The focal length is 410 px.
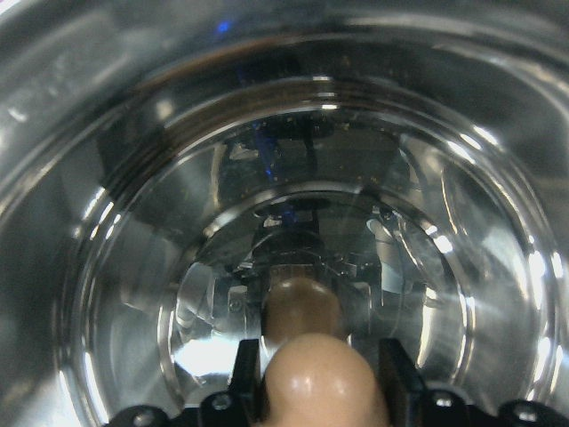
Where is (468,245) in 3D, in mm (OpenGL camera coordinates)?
(76, -14, -173)

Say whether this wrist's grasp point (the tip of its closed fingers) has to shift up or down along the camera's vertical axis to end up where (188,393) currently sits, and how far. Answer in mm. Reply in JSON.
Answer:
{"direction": "down", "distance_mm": 22}

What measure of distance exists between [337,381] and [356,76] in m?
0.093

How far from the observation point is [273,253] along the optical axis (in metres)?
0.174

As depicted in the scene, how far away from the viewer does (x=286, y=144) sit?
0.162 metres

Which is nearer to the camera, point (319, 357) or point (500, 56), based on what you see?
point (500, 56)

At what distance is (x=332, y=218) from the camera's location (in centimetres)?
17.8

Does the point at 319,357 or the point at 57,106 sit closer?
the point at 57,106

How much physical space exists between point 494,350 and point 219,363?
11.8 centimetres

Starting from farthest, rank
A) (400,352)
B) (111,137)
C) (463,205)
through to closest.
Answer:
(463,205), (400,352), (111,137)

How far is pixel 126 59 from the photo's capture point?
0.086 meters

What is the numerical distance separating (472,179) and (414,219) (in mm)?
31

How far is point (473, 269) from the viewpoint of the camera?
0.176 m

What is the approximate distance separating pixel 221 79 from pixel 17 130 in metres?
0.055

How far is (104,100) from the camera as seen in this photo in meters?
0.096

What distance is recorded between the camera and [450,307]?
18.4 cm

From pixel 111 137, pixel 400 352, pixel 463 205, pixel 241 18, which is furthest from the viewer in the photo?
pixel 463 205

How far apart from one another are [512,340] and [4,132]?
18.6 cm

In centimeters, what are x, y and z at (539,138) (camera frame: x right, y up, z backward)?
(7.4, 2.2, -12.1)

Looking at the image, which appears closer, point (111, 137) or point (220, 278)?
point (111, 137)

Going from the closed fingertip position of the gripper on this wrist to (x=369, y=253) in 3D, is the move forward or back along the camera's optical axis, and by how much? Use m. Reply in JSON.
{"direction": "forward", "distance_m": 0.020}

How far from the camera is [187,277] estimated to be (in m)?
0.177

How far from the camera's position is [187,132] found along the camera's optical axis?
149mm

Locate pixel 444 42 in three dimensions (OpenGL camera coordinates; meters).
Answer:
(0.036, 0.039, -0.094)

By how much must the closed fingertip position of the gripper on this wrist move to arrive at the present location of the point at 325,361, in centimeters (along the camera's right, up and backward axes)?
(0.0, 1.2, 3.2)

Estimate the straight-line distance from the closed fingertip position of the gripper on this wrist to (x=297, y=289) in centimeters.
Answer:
2.9

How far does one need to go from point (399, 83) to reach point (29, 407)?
152mm
